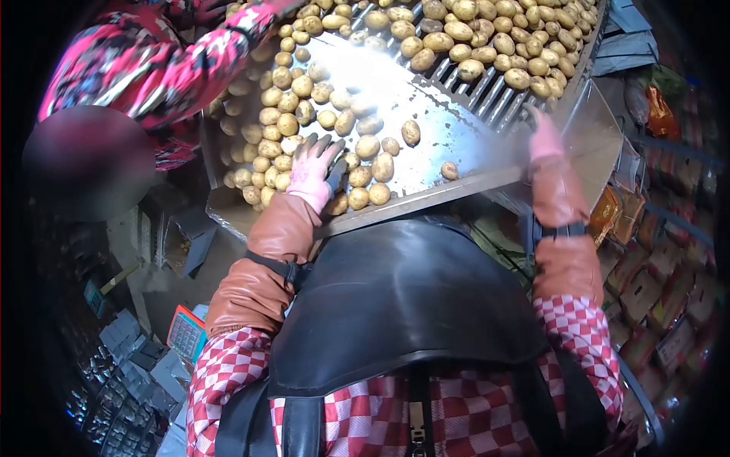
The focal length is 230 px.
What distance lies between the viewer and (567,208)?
10.86 inches

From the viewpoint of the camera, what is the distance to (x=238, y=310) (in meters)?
0.260

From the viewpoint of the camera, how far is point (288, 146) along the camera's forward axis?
1.501 ft

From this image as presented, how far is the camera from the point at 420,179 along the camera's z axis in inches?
19.80

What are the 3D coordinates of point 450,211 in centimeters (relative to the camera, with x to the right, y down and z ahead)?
(42.4, -10.5, 137.6)

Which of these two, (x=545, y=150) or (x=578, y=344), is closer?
(x=578, y=344)

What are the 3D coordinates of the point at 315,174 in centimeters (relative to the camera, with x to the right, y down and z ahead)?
(-11.2, -9.3, 38.8)

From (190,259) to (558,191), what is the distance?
6.598 ft

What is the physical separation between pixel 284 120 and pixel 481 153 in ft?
1.434

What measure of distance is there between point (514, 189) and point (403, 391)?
96.3 cm

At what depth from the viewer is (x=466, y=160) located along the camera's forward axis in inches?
19.12

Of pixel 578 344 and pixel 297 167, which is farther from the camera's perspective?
pixel 297 167

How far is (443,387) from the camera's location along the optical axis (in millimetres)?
120

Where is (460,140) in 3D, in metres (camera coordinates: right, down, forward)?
(0.177, -0.196, 0.471)

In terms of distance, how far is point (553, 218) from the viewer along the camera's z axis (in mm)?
290

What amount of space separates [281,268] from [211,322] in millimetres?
145

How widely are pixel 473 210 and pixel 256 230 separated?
1.243m

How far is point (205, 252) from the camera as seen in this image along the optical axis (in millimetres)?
1417

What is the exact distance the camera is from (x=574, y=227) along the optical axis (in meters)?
0.273

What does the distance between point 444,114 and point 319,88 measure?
0.882ft
